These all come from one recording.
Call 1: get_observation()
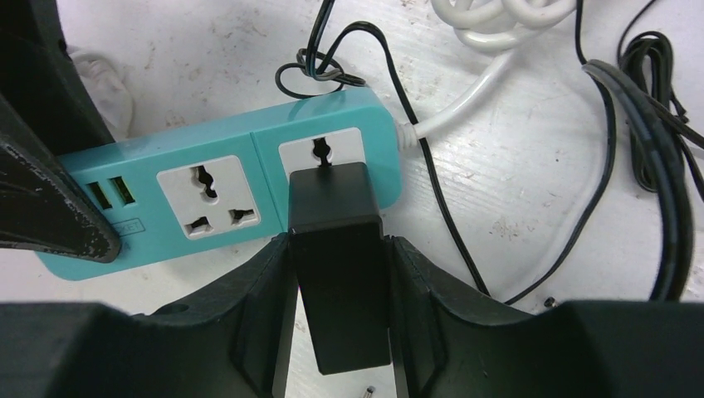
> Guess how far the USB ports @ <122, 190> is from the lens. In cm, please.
~14.4 cm
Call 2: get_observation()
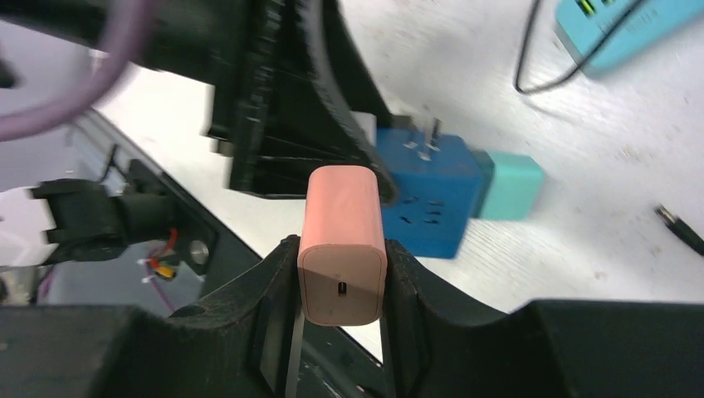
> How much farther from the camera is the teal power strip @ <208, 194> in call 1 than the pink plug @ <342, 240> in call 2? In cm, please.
4.7 cm
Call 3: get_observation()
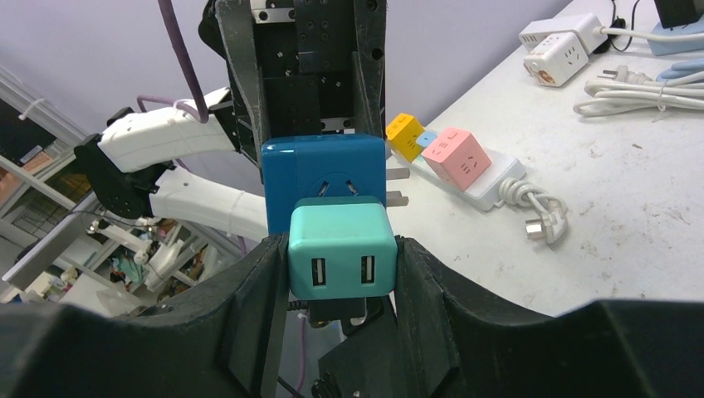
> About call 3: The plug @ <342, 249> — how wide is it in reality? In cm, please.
~3.9 cm
